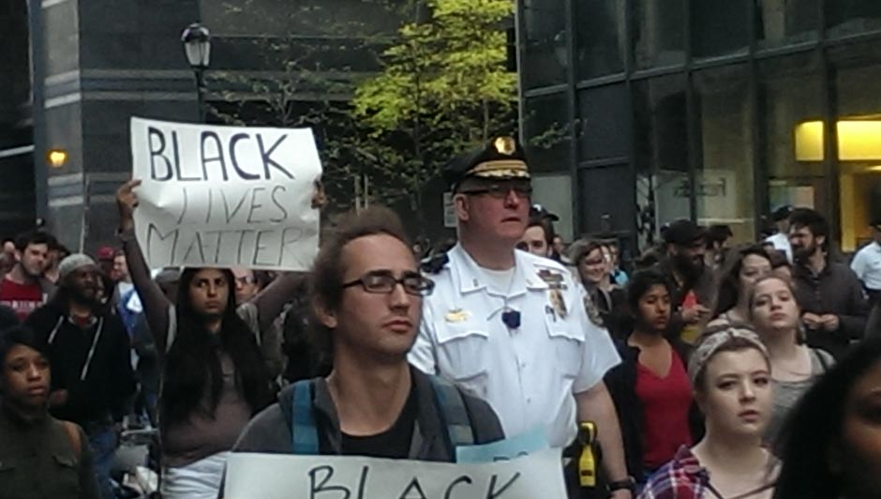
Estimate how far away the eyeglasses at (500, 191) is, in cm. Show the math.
Endpoints: (458, 191), (532, 190)
True span ≈ 25.8 cm
Span in pixels = √((532 - 458)² + (191 - 190)²) = 74 px
Focal length ≈ 1890 px
Depth = focal length · true span / span in pixels = 1890 · 25.8 / 74 = 658.9 cm
